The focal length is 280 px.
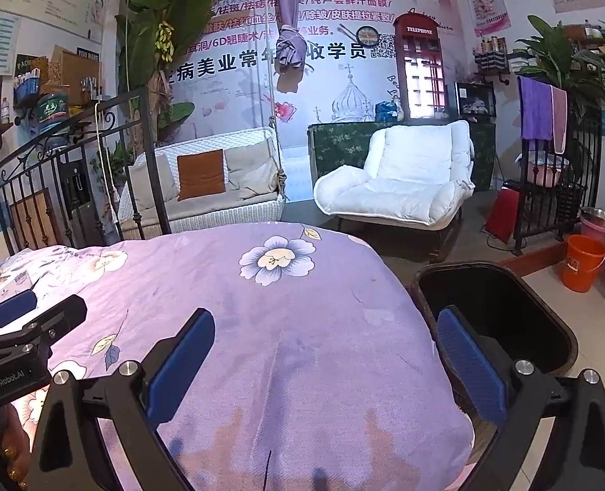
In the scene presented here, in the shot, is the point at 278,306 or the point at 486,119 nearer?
the point at 278,306

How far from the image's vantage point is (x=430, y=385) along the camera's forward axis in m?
0.21

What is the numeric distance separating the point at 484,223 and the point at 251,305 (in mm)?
1914

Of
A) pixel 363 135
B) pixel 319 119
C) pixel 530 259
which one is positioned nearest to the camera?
pixel 530 259

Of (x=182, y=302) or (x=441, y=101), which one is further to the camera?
(x=441, y=101)

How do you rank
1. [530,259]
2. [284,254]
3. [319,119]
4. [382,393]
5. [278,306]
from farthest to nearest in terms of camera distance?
[319,119], [530,259], [284,254], [278,306], [382,393]

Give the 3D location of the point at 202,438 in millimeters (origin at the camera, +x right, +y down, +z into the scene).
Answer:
(-87, 162, 181)

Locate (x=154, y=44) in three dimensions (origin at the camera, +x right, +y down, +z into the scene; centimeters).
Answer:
(-121.0, -153.6, 150.9)

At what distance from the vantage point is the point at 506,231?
138.3 centimetres

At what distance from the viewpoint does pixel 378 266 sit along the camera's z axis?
16.68 inches

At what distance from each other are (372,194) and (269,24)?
2.18 metres

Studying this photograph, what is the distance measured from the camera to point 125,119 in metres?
1.95

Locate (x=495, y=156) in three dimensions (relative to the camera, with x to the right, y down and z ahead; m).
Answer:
(2.016, -0.926, 2.298)

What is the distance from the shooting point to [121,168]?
2.14 metres

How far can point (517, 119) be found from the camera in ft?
6.18

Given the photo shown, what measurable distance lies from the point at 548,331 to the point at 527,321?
0.06m

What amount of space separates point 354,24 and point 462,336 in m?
3.10

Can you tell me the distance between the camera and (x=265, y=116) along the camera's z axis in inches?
97.54

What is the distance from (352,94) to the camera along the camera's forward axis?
2.45 metres

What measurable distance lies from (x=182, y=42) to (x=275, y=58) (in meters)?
0.89

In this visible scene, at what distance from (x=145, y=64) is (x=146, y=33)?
272mm

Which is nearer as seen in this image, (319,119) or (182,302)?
(182,302)

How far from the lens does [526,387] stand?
0.162ft
